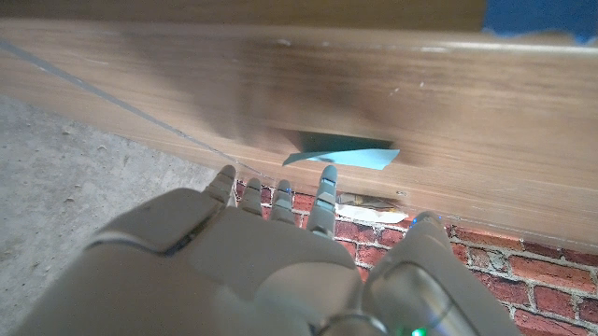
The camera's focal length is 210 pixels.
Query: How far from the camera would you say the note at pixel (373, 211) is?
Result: 39.4cm.
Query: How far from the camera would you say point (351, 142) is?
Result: 13.9cm.
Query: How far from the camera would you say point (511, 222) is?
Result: 34.0cm.
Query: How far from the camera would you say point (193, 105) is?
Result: 14.0cm.
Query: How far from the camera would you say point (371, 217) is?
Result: 40.9cm.
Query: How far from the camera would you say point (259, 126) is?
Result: 14.9cm.
